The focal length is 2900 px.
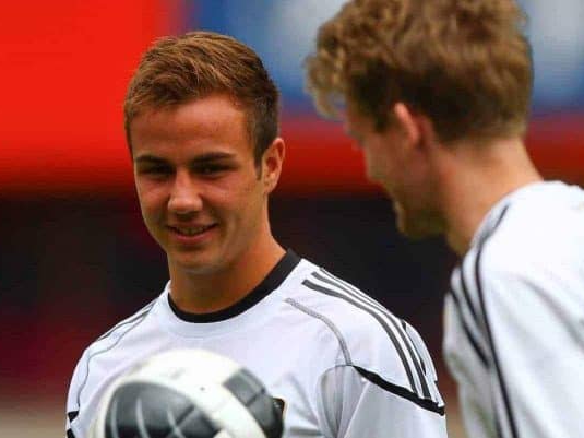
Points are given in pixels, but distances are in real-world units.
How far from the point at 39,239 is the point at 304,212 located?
101 inches

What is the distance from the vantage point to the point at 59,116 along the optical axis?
886 inches

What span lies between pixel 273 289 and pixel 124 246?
1942cm

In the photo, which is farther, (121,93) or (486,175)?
(121,93)

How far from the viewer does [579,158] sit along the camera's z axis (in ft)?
75.4

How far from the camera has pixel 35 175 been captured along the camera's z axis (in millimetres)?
23486

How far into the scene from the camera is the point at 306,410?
6922 millimetres

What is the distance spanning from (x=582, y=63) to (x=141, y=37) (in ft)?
10.9

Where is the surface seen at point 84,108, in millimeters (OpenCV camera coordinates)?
(-1592, -846, 22283)

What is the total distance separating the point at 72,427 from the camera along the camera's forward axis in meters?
7.78

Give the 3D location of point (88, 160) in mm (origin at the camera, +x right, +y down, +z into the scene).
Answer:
(-1582, -459, 22611)

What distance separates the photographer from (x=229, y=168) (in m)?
7.36

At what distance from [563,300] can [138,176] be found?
2725 millimetres

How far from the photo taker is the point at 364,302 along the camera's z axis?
7.33 meters

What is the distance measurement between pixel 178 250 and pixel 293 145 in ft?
51.2

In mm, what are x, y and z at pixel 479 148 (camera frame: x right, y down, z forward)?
(355, -134, 5488)

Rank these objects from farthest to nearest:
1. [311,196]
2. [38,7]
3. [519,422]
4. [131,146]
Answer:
[311,196] → [38,7] → [131,146] → [519,422]

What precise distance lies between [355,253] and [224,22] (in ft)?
18.5

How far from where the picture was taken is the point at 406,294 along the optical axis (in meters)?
27.0

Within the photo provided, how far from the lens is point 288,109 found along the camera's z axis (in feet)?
73.5

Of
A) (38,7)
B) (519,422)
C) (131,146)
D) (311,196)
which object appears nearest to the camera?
(519,422)

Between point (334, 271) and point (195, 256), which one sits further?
point (334, 271)

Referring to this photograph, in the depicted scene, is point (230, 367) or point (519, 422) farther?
point (230, 367)
